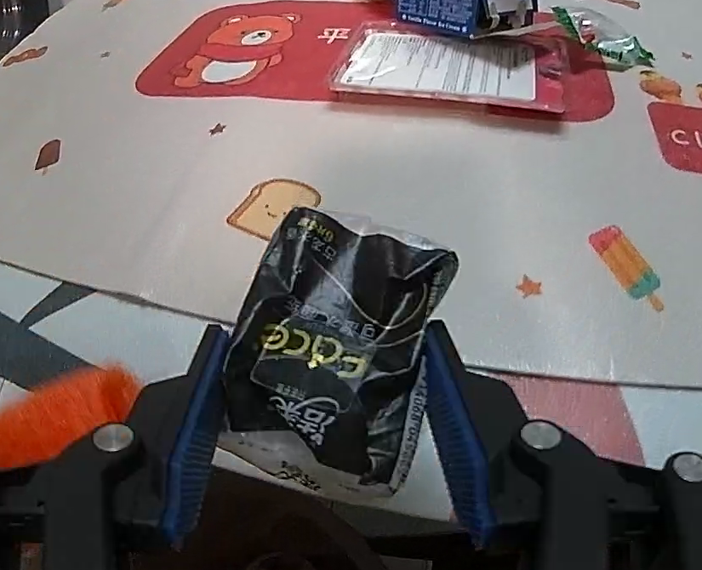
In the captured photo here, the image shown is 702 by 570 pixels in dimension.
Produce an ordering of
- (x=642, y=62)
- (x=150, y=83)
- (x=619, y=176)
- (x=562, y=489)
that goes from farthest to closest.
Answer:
(x=150, y=83) → (x=642, y=62) → (x=619, y=176) → (x=562, y=489)

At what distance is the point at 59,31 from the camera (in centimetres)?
49.4

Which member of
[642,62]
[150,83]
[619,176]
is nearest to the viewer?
[619,176]

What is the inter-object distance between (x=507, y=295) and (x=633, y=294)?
2.45 inches

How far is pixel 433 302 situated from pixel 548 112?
0.24 metres

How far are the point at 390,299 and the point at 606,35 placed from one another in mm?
340

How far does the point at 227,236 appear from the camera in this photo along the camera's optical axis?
271 mm

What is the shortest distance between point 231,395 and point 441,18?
1.076 feet

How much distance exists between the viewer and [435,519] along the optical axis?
0.619ft

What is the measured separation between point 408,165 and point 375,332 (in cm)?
19.1

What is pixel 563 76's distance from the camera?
0.32 metres

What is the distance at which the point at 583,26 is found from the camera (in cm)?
33.0

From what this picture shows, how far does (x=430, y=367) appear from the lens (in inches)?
4.42

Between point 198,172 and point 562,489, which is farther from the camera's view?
point 198,172

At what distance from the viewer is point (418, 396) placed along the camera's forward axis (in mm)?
115

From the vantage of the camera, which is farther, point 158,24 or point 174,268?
point 158,24

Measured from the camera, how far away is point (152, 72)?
397 mm

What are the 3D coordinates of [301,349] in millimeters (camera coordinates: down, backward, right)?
(14, -117, -11)

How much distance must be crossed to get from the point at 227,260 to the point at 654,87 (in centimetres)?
32.1

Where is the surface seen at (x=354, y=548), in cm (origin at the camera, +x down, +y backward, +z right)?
(17.6, -31.7, 0.4)

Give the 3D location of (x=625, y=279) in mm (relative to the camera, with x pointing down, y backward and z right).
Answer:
(1, -226, 131)

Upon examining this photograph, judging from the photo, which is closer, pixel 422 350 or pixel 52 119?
pixel 422 350

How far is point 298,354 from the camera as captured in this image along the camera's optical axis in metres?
0.12
